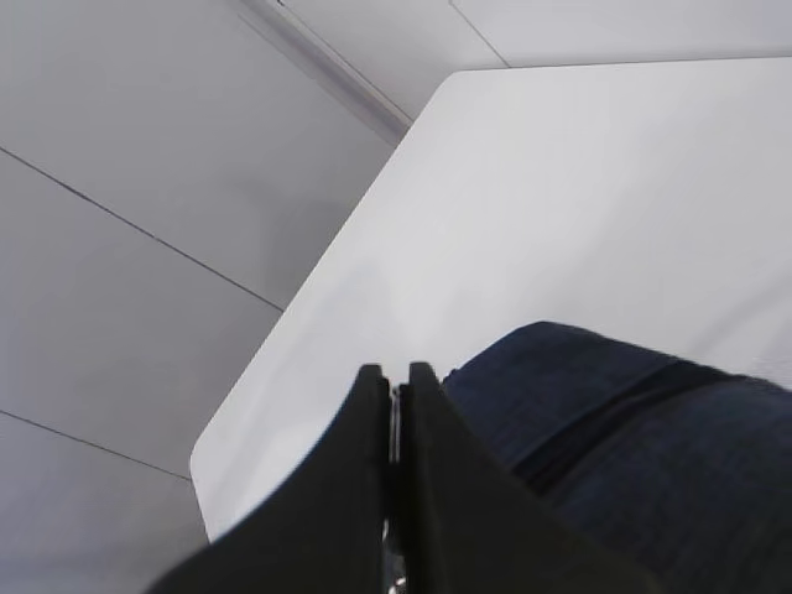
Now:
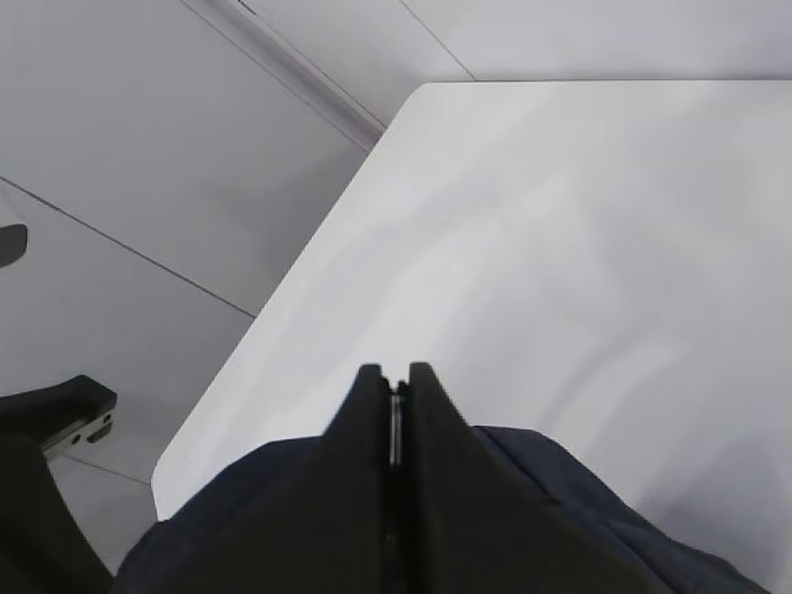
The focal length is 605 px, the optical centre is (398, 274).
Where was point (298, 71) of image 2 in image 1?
[325, 65]
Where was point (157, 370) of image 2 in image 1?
[188, 363]
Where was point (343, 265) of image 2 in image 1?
[379, 251]
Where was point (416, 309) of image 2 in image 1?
[458, 290]
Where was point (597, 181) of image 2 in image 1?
[641, 158]
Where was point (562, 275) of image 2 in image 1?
[609, 249]
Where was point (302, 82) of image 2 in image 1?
[328, 76]
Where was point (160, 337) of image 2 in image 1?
[190, 330]
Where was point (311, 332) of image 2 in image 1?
[350, 316]
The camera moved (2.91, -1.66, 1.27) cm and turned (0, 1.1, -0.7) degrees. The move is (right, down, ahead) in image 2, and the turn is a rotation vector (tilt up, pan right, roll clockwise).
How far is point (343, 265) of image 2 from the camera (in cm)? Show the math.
In image 1: (379, 251)
Lens distortion: small
With the camera's turn undone = (379, 251) rotated by (0, -1.1, 0.7) degrees = (368, 251)
Shift in x = 368 - 343 = 25 px
Pixels from centre = 368 - 398 = -30 px
Depth = (focal length × move right - pixels from centre × move ahead) / shift = (605 × 2.91 - (-30) × 1.27) / 25 = (1760.55 - (-38.1)) / 25 = 1798.65 / 25 = 71.9 cm
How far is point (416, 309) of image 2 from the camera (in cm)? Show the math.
In image 1: (458, 290)
Lens distortion: small
With the camera's turn undone = (458, 290) rotated by (0, -1.1, 0.7) degrees = (446, 291)
Shift in x = 446 - 416 = 30 px
Pixels from centre = 446 - 398 = 48 px
Depth = (focal length × move right - pixels from centre × move ahead) / shift = (605 × 2.91 - 48 × 1.27) / 30 = (1760.55 - 60.96) / 30 = 1699.59 / 30 = 56.7 cm
